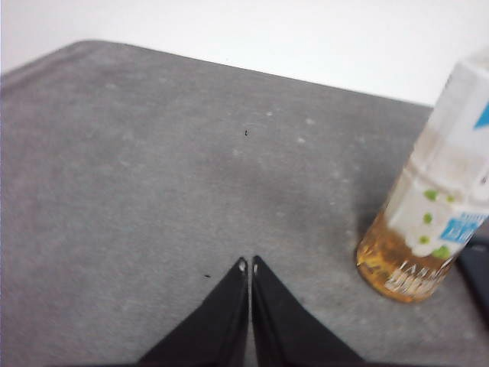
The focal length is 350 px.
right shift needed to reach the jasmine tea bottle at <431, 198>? yes
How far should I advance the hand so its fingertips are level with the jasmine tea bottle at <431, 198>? approximately 0.102 meters
